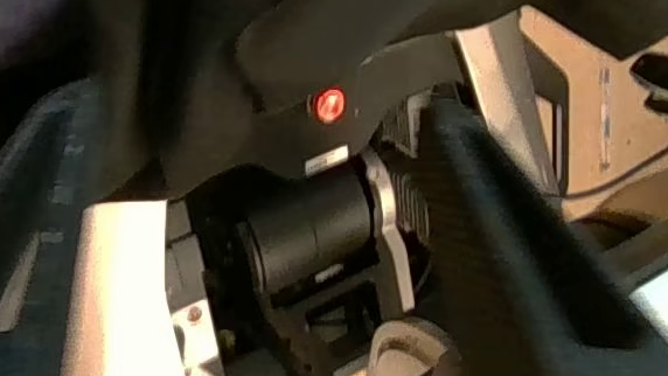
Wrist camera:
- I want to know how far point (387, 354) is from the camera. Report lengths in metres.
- Depth: 0.422 metres.
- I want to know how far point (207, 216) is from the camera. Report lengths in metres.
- Depth: 0.522 metres.
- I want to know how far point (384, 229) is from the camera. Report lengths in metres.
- Depth: 0.568 metres.
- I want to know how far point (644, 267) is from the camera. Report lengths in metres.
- Depth: 0.348 metres.
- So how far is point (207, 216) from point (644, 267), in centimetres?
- Roughly 27.7 centimetres in a straight line.
